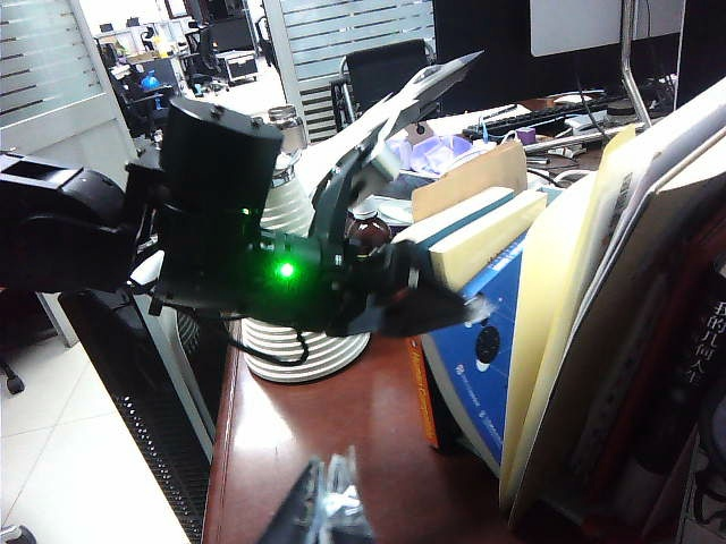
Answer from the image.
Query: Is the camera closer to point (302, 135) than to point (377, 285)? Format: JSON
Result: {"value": false}
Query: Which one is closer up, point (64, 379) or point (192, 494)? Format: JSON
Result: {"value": "point (192, 494)"}
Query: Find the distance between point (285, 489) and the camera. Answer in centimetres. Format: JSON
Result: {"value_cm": 50.0}
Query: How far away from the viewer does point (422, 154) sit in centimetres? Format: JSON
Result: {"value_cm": 109.0}
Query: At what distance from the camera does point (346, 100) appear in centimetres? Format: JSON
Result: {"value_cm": 267.6}
